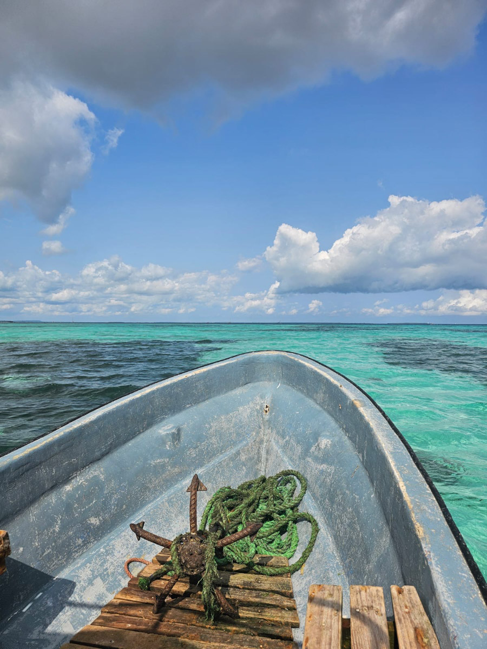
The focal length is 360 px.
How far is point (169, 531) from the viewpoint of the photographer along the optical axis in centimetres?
292

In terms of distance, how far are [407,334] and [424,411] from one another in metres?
41.4

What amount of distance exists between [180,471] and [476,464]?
15.5ft

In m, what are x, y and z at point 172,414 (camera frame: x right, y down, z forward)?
(-0.70, 0.89, 3.59)

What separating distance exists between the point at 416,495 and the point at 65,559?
89.6 inches

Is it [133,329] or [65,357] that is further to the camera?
[133,329]

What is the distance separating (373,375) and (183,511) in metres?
11.0

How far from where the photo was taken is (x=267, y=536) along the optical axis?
104 inches

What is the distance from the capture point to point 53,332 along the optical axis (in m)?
44.9

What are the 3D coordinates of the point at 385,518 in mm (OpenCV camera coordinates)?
(773, 1056, 1955)

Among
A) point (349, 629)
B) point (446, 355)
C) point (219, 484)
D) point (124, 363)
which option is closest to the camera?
point (349, 629)

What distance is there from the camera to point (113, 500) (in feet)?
9.10

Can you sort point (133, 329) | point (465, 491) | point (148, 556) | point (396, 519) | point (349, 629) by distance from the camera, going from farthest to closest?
point (133, 329), point (465, 491), point (148, 556), point (396, 519), point (349, 629)

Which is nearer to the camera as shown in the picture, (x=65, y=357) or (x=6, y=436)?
(x=6, y=436)

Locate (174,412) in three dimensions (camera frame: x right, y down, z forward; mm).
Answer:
(-692, 888, 3605)

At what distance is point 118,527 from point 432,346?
27501 mm

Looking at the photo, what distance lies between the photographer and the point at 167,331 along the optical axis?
51.3 m

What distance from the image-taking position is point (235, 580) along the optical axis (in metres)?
2.18

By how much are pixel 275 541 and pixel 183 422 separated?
4.56 feet

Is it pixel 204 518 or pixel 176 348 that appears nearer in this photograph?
pixel 204 518

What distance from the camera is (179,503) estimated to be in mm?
3127

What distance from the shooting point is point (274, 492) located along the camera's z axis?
9.86 ft

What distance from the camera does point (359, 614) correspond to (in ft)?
4.27
